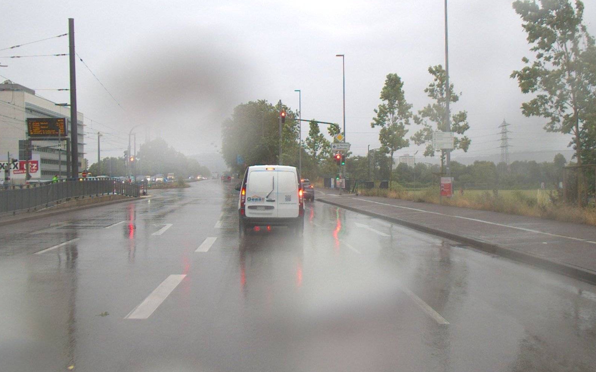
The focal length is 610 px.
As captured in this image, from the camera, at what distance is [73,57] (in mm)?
30121

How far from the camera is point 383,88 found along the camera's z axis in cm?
4511

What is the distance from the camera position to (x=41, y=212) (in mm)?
22819

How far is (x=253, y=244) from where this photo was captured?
1586 centimetres

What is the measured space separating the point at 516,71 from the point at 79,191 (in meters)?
20.1

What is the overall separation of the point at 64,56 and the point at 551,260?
86.2 ft

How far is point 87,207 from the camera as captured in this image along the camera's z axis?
27.8 metres

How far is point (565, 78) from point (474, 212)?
5.45 meters

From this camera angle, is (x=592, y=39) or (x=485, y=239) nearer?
(x=485, y=239)

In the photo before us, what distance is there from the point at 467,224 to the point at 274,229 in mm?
5872

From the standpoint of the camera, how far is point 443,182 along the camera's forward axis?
1129 inches

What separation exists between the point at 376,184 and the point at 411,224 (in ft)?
103

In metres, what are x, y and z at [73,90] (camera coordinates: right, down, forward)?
(-11.05, -4.50, 30.10)

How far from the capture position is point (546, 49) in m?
19.9

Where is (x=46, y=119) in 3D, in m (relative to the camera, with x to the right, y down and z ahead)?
(-11.32, -2.85, 27.56)

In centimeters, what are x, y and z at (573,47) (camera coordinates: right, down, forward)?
(897, -429, 1969)

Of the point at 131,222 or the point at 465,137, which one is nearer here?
the point at 465,137

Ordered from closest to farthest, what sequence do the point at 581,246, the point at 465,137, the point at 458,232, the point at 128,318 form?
the point at 128,318, the point at 581,246, the point at 458,232, the point at 465,137

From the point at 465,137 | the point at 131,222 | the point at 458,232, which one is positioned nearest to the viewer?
the point at 458,232

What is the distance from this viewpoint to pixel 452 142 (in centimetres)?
2856

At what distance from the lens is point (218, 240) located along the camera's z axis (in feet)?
50.6

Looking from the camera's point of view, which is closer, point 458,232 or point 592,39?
point 458,232

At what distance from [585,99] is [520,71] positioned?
2.10 m
